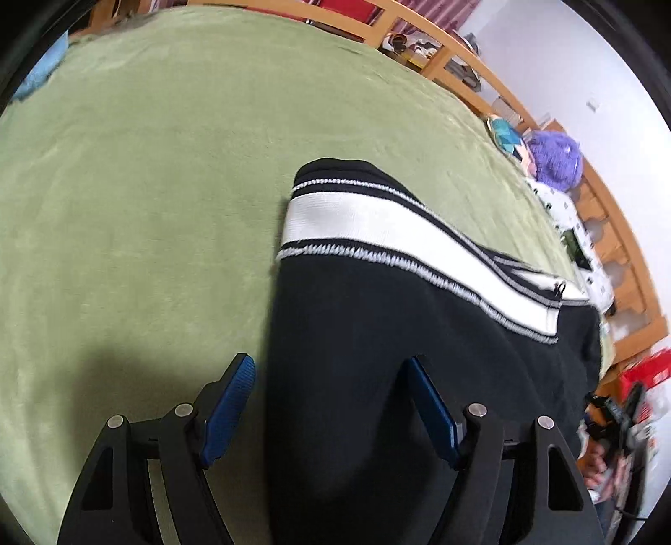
[request] Where along the depth axis is the surface at <148, 382>, counting from the camera?
[reply] 0.085 m.
[request] Where along the depth axis is the green blanket at <147, 168>, counting from the camera?
[reply] 0.126 m.
[request] Where along the depth axis is the surface at <351, 345>, counting from the camera?
[reply] 0.110 m.
[request] Where along the depth axis is the surface at <493, 242>, counting from the camera?
[reply] 0.287 m.
[request] Where along the depth axis is the surface at <211, 215>, counting from the camera?
[reply] 0.132 m.
[request] Where along the depth axis is the surface at <409, 368>, counting from the camera?
[reply] 0.110 m.
[request] Camera-to-surface at <411, 360> range?
[reply] 0.110 m.
